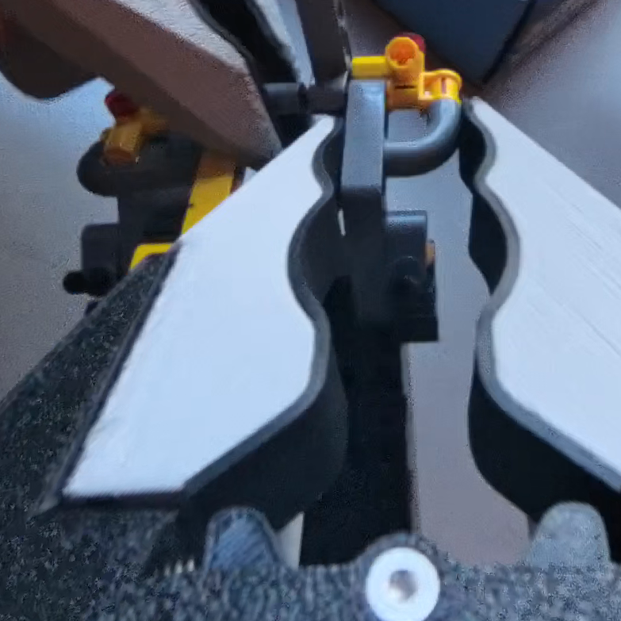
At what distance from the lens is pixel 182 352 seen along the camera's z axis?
0.271 ft

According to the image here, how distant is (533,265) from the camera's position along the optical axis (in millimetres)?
88

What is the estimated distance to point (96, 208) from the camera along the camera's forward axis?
224 millimetres

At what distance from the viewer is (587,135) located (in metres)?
0.267

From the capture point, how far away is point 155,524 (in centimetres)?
6.8

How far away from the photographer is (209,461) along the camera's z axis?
0.072m

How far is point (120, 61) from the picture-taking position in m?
0.120

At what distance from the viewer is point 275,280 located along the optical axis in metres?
0.090

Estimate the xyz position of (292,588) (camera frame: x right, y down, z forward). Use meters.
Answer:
(-0.001, 0.021, 0.058)

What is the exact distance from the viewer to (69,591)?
0.065 meters

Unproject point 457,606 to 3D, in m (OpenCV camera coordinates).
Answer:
(0.012, 0.022, 0.055)
